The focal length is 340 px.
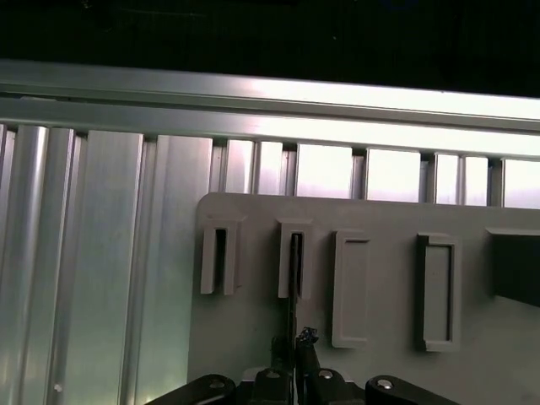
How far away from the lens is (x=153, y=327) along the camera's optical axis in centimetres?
18.2

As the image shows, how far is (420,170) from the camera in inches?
7.53

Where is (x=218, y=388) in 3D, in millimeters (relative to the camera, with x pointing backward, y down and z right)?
(-102, 56, -16)

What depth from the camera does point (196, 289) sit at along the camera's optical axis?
17.9cm

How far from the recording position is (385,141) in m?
0.189

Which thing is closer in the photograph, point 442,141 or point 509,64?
point 442,141

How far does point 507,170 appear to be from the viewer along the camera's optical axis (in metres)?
0.190

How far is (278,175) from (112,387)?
5.80 inches

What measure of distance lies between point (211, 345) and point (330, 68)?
0.961 metres

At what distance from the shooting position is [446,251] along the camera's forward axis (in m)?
0.171

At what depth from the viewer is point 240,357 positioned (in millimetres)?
177

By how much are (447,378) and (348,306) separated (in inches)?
2.74

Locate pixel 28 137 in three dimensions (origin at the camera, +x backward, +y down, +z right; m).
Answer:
(-0.186, -0.039, -0.135)

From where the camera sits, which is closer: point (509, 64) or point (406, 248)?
point (406, 248)

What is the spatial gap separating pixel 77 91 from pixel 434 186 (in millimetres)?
209

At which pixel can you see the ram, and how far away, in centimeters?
[294,267], 15.8 centimeters

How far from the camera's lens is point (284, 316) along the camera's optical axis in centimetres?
17.8
